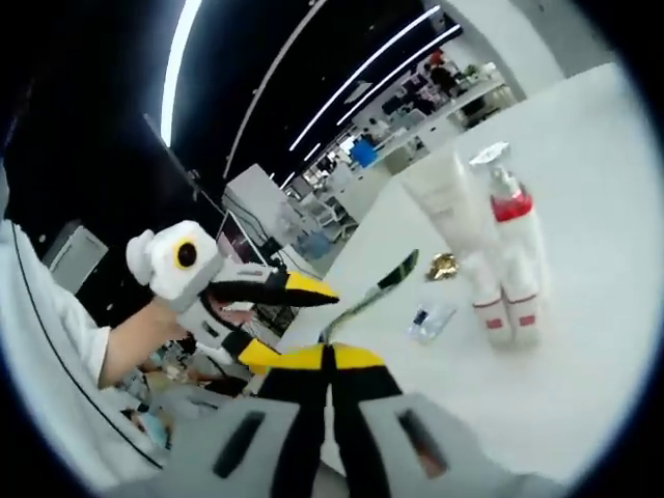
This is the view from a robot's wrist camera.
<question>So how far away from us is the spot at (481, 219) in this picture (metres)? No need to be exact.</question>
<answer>~0.15 m</answer>
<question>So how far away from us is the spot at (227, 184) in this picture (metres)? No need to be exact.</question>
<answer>~4.28 m</answer>
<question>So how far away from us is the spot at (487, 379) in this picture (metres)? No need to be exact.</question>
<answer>~0.14 m</answer>
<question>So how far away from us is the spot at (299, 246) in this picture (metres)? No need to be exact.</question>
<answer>~4.05 m</answer>
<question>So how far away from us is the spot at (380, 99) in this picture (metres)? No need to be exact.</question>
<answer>~4.13 m</answer>
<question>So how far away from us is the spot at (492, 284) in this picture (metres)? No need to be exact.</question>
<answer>~0.12 m</answer>
